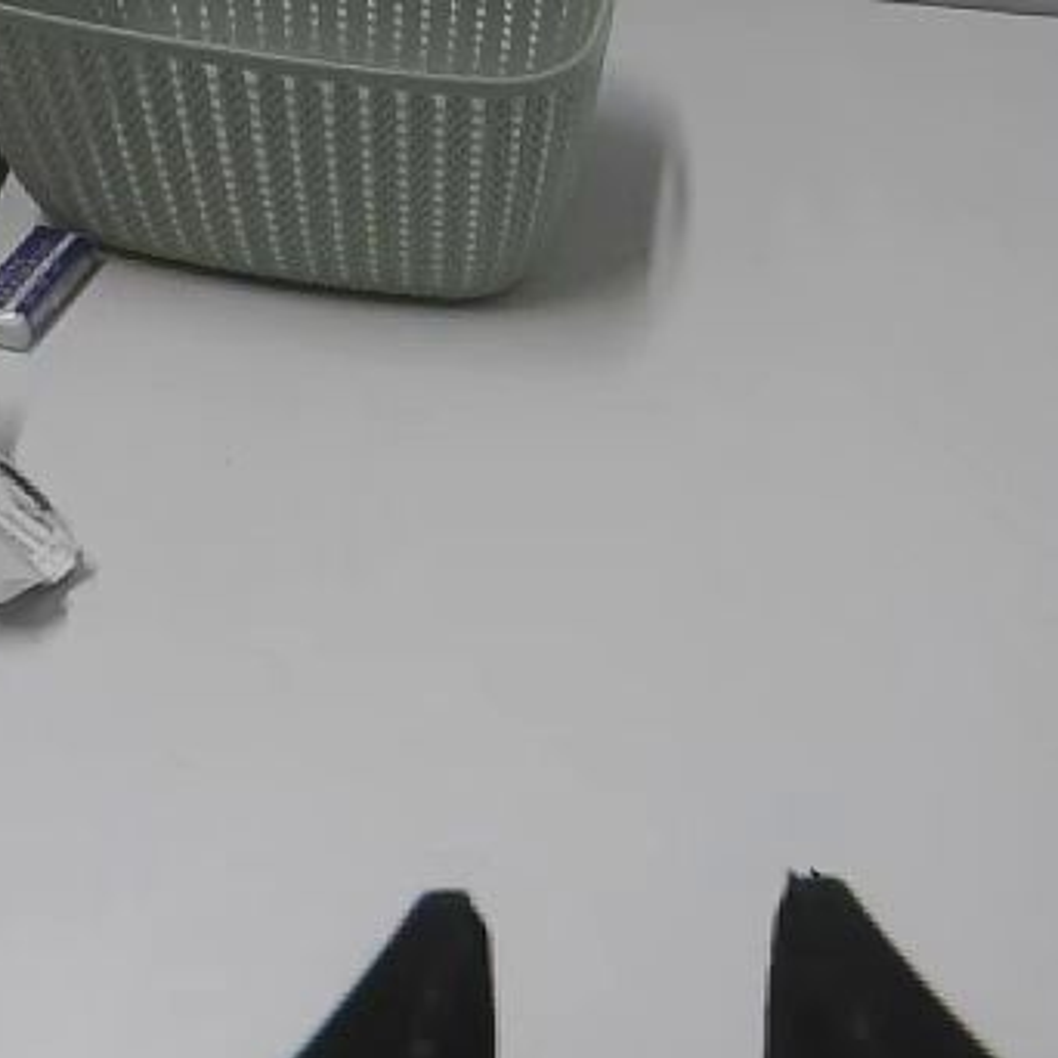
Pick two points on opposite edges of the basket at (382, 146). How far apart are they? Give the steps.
Real size ≈ 18.3 cm
Edges: (4, 150), (580, 150)
Size in pixels = 580 - 4 = 576 px
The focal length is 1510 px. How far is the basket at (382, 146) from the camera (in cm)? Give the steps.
Distance from the camera = focal length * real size / size in pixels = 1510 * 18.3 / 576 = 48.0 cm
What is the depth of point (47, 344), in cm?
48.6
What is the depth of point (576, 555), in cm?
45.1
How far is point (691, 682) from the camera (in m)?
0.426
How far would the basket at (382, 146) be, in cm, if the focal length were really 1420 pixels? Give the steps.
Distance from the camera = focal length * real size / size in pixels = 1420 * 18.3 / 576 = 45.1 cm
